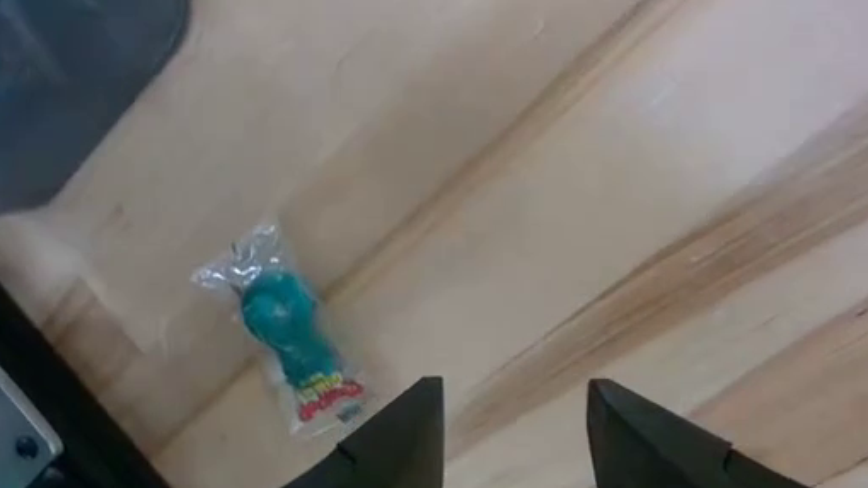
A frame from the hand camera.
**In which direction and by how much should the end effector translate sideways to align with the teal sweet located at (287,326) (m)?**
Around 0.071m left.

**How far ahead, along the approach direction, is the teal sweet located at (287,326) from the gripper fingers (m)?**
About 0.075m along the axis.

